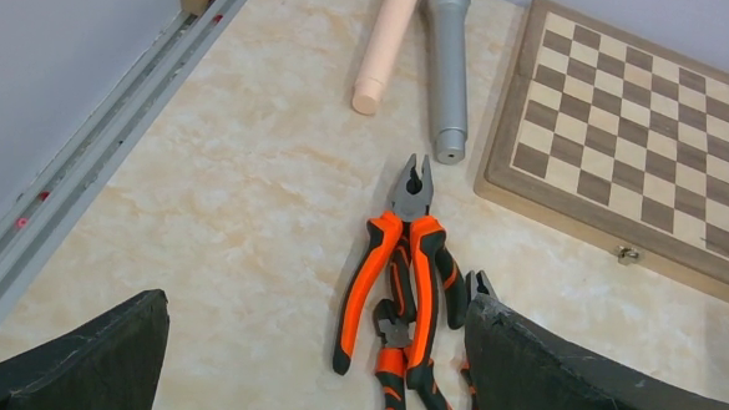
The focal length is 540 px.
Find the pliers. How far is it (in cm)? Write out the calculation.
Location: (406, 234)
Edges: (362, 260), (464, 285)
Size in pixels = sqrt((464 - 362)^2 + (285 - 260)^2) = 105 px
True size: about 8.4 cm
Distance = focal length * true size / size in pixels = 540 * 8.4 / 105 = 43.2 cm
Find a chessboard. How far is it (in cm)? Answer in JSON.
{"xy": [634, 153], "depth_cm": 51.1}
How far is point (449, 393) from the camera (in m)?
0.394
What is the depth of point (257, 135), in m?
0.479
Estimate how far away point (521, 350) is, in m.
0.108
